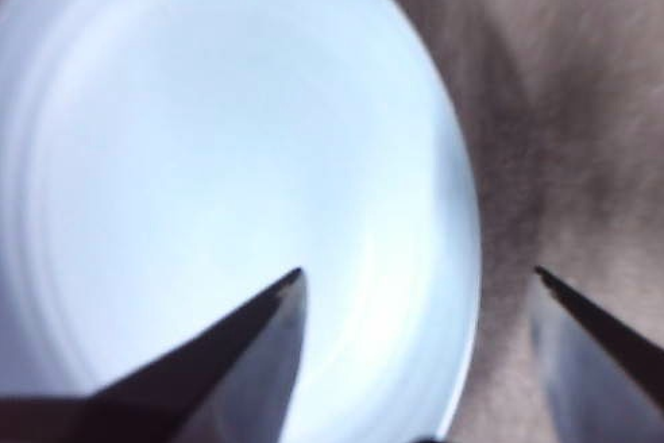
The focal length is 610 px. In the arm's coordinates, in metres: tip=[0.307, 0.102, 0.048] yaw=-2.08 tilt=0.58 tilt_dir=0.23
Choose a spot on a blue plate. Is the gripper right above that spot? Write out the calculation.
Blue plate: pixel (208, 153)
Spot straight below the gripper: (485, 261)
Offset right in the picture ≈ -0.100 m
Offset up in the picture ≈ 0.033 m
Picture right, in the arm's axes = (cos(yaw), sin(yaw)) = (cos(-2.08), sin(-2.08)) = (-0.487, -0.873)
Picture up, in the arm's axes = (-sin(yaw), cos(yaw)) = (0.873, -0.487)
Move = offset right × picture right + offset up × picture up = -0.100 × (-0.487, -0.873) + 0.033 × (0.873, -0.487) = (0.078, 0.071) m
New position = tip + move = (0.307, 0.102) + (0.078, 0.071) = (0.385, 0.173) m
Distance to move = √(0.078² + 0.071²) = 0.105 m
Lined up (within 0.02 m)? 0.105 ≥ 0.02, so no
